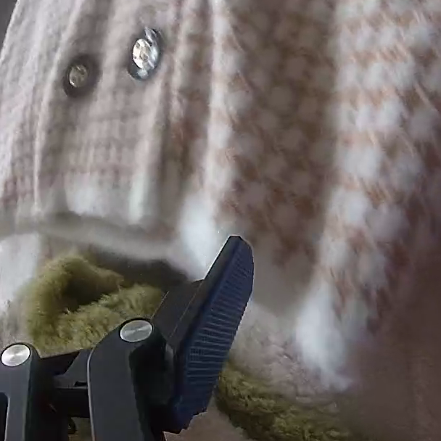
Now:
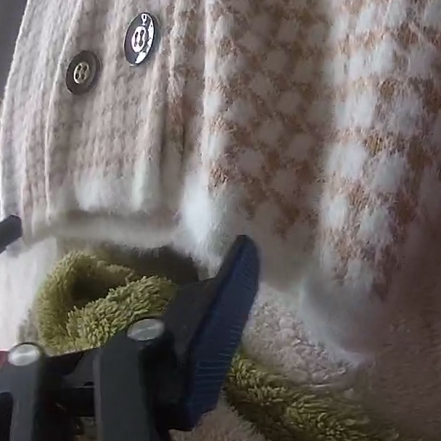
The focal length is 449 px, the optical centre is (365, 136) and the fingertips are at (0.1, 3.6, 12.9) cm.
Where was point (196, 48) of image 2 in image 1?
[202, 71]
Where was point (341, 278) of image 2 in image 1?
[338, 313]
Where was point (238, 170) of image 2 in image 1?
[244, 204]
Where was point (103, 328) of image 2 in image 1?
[98, 333]
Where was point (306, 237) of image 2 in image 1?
[304, 269]
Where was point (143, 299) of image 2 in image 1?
[137, 308]
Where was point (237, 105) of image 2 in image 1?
[246, 140]
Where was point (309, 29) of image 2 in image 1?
[315, 70]
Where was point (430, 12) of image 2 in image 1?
[436, 78]
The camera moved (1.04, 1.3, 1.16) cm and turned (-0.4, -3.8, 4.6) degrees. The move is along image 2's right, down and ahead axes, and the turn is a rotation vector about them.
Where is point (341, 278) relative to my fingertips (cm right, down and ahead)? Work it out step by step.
Same point in image 1: (338, 313)
Lens distortion: significant, but it mostly cancels in the depth
Without the rotation = (338, 313) rotated by (0.4, 3.8, -4.6) degrees = (382, 310)
Shift in x = 382 - 341 = 41 px
Pixels from centre = 382 - 365 = 17 px
Depth = (focal length · move right - pixels from centre · move ahead) / shift = (449 · 1.04 - 17 · 1.16) / 41 = (466.96 - 19.72) / 41 = 447.24 / 41 = 10.9 cm
Right of the camera ≈ -0.6 cm
Down from the camera ≈ 3.6 cm
Offset = (right, down, depth) - fingertips = (-0.6, 3.6, 10.9) - (0.1, 3.6, 12.9) = (-0.7, 0.0, -2.0) cm
Between the fingers? yes
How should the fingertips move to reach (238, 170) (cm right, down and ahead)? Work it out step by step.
Same point in image 1: (244, 204)
Lens distortion: small
Without the rotation = (244, 204) rotated by (0.4, 3.8, -4.6) degrees = (281, 208)
Shift in x = 281 - 238 = 43 px
Pixels from centre = 281 - 365 = -84 px
Depth = (focal length · move right - pixels from centre · move ahead) / shift = (449 · 1.04 - (-84) · 1.16) / 43 = (466.96 - (-97.44)) / 43 = 564.4 / 43 = 13.1 cm
Right of the camera = (x - centre x) · depth / focal length = (238 - 365) · 13.1 / 449 = -3.7 cm
Down from the camera = (y - centre y) · depth / focal length = (170 - 136) · 13.1 / 449 = 1.0 cm
Offset = (right, down, depth) - fingertips = (-3.7, 1.0, 13.1) - (0.1, 3.6, 12.9) = (-3.8, -2.6, 0.2) cm
Between the fingers? no
